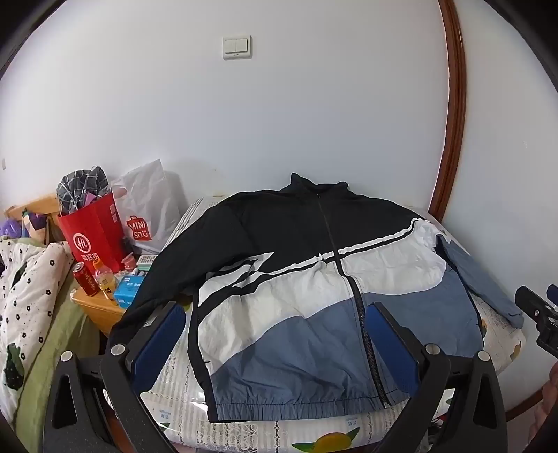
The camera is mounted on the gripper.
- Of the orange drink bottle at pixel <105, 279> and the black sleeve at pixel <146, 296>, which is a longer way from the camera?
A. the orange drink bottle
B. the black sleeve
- A
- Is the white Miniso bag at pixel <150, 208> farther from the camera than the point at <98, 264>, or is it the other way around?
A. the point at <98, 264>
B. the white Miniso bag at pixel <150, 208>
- B
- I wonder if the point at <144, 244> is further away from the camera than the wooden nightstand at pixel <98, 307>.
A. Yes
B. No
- A
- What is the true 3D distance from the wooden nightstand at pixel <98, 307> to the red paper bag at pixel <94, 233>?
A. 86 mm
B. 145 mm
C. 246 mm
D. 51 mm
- C
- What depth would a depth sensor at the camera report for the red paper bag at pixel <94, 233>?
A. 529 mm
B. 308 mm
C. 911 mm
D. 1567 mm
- A
